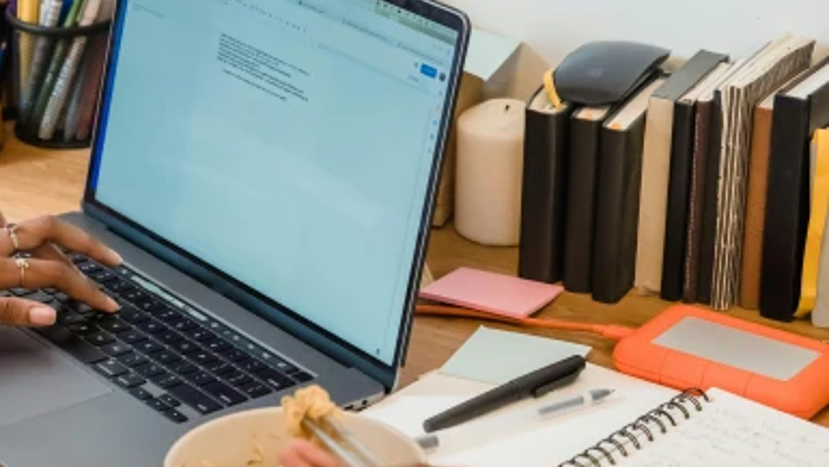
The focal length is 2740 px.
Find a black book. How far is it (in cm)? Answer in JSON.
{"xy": [683, 181], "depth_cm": 160.6}
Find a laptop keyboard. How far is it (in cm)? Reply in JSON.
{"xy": [162, 347], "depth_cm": 153.2}
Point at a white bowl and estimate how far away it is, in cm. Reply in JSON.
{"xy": [265, 453], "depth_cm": 135.6}
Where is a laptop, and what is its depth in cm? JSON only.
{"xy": [214, 209], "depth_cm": 160.0}
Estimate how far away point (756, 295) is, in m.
1.61
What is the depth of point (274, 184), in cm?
155.0
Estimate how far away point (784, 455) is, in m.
1.42
